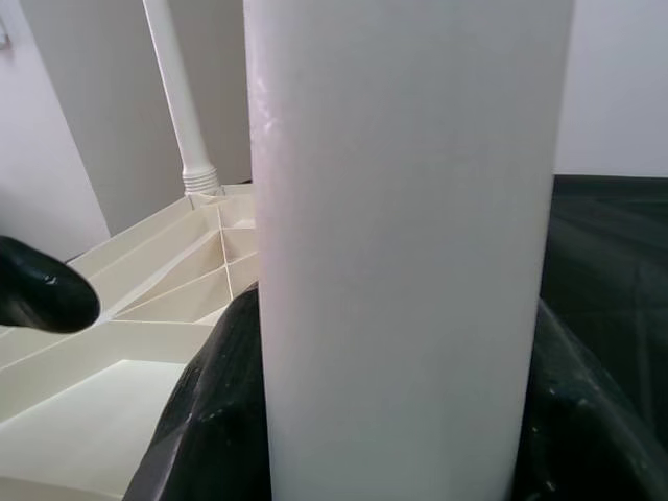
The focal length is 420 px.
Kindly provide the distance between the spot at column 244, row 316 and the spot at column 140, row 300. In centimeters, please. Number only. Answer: 32.7
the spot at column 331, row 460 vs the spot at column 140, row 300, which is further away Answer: spot at column 140, row 300
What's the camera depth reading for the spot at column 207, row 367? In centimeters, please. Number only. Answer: 6.1
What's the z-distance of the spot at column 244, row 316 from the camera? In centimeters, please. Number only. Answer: 6.8
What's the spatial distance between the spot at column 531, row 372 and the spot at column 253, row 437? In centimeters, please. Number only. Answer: 3.9
